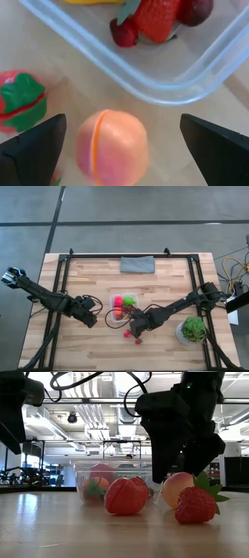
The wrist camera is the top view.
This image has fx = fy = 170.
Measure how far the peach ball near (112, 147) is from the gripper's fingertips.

I estimate 0.8 in.

